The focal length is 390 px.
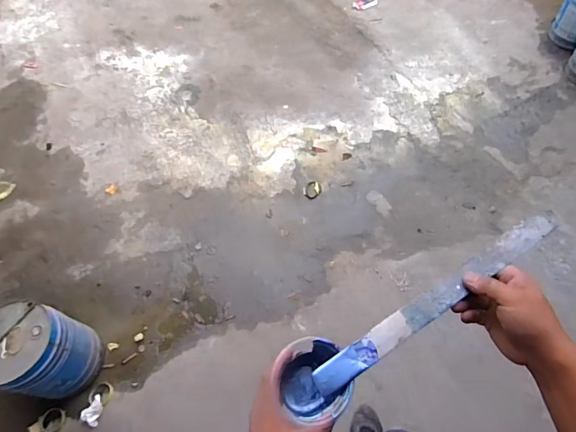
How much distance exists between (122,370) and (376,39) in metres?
2.347

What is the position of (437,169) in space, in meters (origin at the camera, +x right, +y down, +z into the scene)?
(0.778, -0.243, 1.980)

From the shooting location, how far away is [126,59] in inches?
100.68

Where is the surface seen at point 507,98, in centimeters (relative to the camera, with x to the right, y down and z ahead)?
(128.8, -68.9, 220.8)

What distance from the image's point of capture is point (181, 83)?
2.400 meters

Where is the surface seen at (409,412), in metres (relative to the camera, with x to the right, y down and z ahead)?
(0.414, 0.667, 1.302)

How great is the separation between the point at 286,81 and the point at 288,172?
664 mm

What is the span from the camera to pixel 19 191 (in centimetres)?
206.7

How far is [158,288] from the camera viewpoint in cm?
171.2

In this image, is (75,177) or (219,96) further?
(219,96)

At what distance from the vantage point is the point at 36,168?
214.3cm

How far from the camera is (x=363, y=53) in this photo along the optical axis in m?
2.431

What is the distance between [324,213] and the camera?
5.934 ft

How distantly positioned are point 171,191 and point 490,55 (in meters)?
2.099

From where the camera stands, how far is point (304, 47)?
243.1 centimetres

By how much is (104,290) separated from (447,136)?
1853 millimetres

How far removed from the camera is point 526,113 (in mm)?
2140

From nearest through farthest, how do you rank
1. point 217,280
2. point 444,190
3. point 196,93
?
point 217,280
point 444,190
point 196,93

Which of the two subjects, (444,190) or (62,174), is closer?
(444,190)

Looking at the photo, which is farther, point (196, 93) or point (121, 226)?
point (196, 93)

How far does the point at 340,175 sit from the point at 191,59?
4.279 ft

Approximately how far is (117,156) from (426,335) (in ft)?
5.751

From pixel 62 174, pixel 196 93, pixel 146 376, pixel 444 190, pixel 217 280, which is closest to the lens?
pixel 146 376
